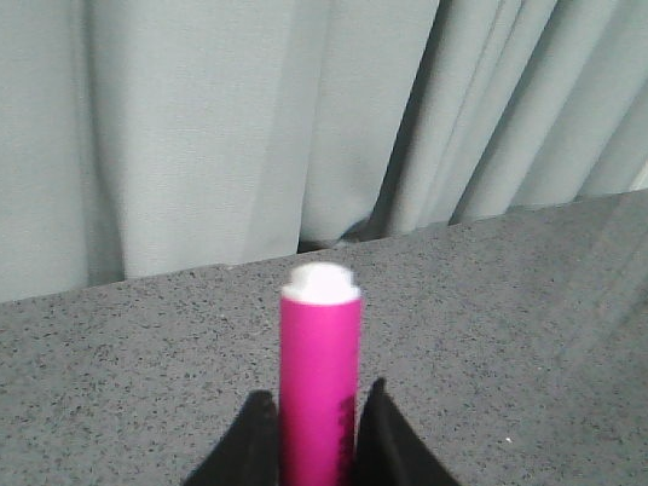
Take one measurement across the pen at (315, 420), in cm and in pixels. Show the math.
Physical size ≈ 1.3 cm
Edges: (278, 420), (354, 421)
Size in the image = √((354 - 278)² + (421 - 420)²) = 76 px
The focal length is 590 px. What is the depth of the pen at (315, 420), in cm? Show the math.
Distance from the camera = focal length × physical size / size in the image = 590 × 1.3 / 76 = 10.1 cm
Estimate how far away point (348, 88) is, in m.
0.397
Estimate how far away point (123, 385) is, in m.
0.304
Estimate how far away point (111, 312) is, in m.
0.340
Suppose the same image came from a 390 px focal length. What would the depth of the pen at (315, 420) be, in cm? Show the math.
Distance from the camera = focal length × physical size / size in the image = 390 × 1.3 / 76 = 6.7 cm
